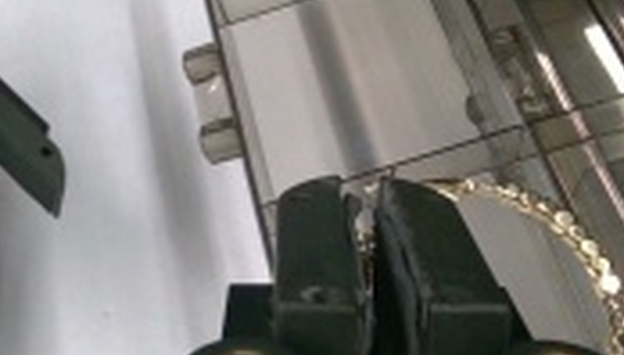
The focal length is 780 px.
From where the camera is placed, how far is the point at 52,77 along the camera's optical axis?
32.0 cm

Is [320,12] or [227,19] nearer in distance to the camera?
[227,19]

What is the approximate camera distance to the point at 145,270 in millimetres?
276

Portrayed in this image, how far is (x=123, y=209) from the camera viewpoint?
289mm

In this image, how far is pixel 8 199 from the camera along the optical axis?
0.294 m

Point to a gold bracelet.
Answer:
(575,252)

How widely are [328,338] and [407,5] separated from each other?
0.857 feet

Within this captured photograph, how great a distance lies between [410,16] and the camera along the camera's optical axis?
0.316 meters

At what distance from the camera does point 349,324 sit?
2.92 inches

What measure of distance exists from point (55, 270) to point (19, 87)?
0.086m

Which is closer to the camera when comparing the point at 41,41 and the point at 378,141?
the point at 378,141

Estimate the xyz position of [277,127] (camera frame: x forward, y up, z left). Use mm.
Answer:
(299, 19, 13)

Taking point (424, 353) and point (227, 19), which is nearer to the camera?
point (424, 353)

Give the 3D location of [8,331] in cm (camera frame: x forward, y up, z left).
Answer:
(27.0, -5.5, 10.7)

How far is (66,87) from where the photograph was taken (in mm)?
317

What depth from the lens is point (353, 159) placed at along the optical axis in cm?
28.9

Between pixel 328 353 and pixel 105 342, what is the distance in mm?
208

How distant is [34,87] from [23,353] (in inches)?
4.42
